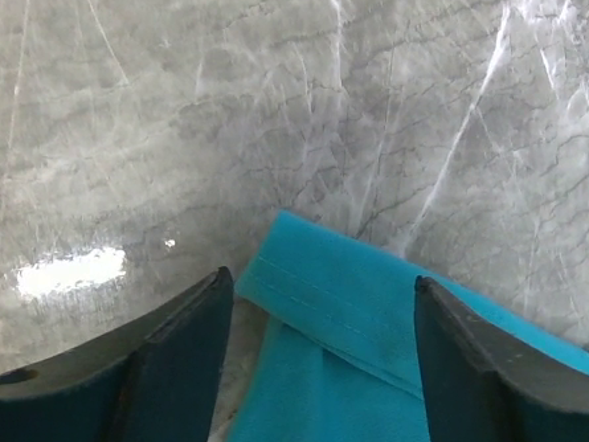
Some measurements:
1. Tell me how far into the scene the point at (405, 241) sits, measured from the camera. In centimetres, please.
19.0
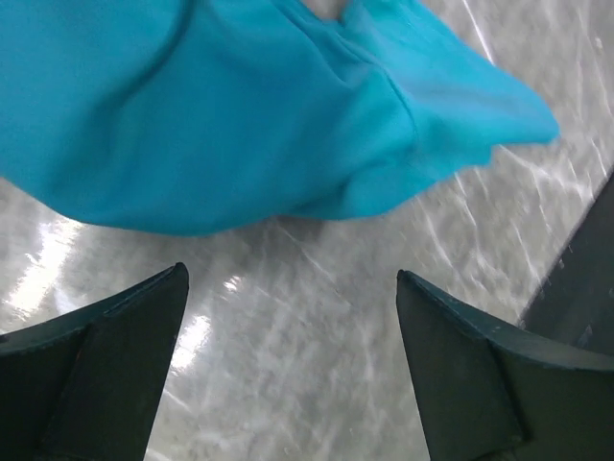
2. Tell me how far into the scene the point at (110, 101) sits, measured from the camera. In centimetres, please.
12.3
